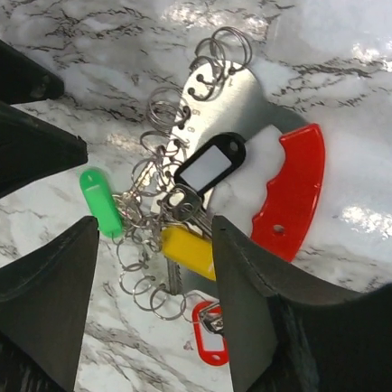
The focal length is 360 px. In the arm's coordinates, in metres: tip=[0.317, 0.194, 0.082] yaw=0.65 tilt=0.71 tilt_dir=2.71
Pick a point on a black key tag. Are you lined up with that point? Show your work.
Black key tag: pixel (209, 164)
Where the gripper would land if it went straight down: (197, 185)
Gap right in the picture: about 0.008 m
Gap up in the picture: about 0.013 m
Picture right, in the arm's axes = (cos(yaw), sin(yaw)) = (cos(0.65), sin(0.65)) = (0.796, 0.605)
Picture up, in the arm's axes = (-sin(yaw), cos(yaw)) = (-0.605, 0.796)
Move = gap right * picture right + gap up * picture up = 0.008 * (0.796, 0.605) + 0.013 * (-0.605, 0.796) = (-0.001, 0.015) m
Goal = tip + move = (0.317, 0.194) + (-0.001, 0.015) = (0.316, 0.209) m
Length of the move = sqrt((-0.001)^2 + 0.015^2) = 0.015 m
Lined up (within 0.02 m)? 0.015 < 0.02, so yes
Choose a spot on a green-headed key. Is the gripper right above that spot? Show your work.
Green-headed key: pixel (99, 201)
Where the gripper would land if it went straight down: (197, 185)
Gap right in the picture: about -0.068 m
Gap up in the picture: about -0.018 m
Picture right, in the arm's axes = (cos(yaw), sin(yaw)) = (cos(0.65), sin(0.65)) = (0.796, 0.605)
Picture up, in the arm's axes = (-sin(yaw), cos(yaw)) = (-0.605, 0.796)
Move = gap right * picture right + gap up * picture up = -0.068 * (0.796, 0.605) + (-0.018) * (-0.605, 0.796) = (-0.043, -0.055) m
Goal = tip + move = (0.317, 0.194) + (-0.043, -0.055) = (0.274, 0.139) m
Length of the move = sqrt((-0.043)^2 + (-0.055)^2) = 0.070 m
Lined up (within 0.02 m)? 0.070 >= 0.02, so no
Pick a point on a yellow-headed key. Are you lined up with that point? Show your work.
Yellow-headed key: pixel (188, 251)
Where the gripper would land if it went straight down: (197, 185)
Gap right in the picture: about -0.004 m
Gap up in the picture: about -0.042 m
Picture right, in the arm's axes = (cos(yaw), sin(yaw)) = (cos(0.65), sin(0.65)) = (0.796, 0.605)
Picture up, in the arm's axes = (-sin(yaw), cos(yaw)) = (-0.605, 0.796)
Move = gap right * picture right + gap up * picture up = -0.004 * (0.796, 0.605) + (-0.042) * (-0.605, 0.796) = (0.022, -0.036) m
Goal = tip + move = (0.317, 0.194) + (0.022, -0.036) = (0.339, 0.158) m
Length of the move = sqrt(0.022^2 + (-0.036)^2) = 0.042 m
Lined up (within 0.02 m)? 0.042 >= 0.02, so no
